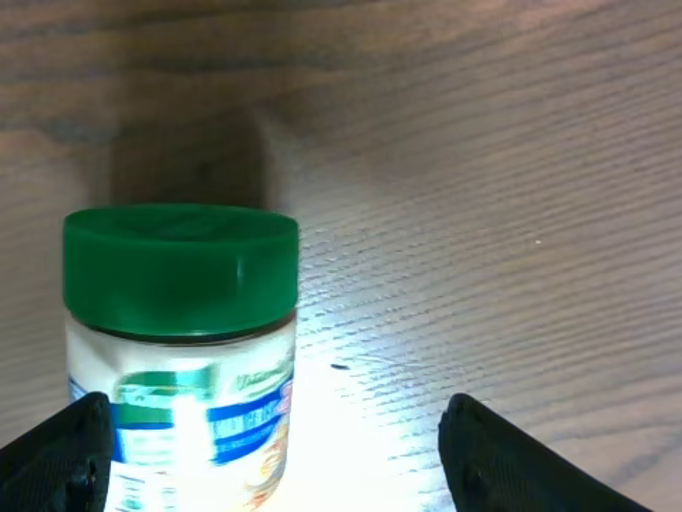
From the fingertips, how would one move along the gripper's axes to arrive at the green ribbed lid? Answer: 2.1 cm left, 2.1 cm up and 2.6 cm forward, relative to the hand.
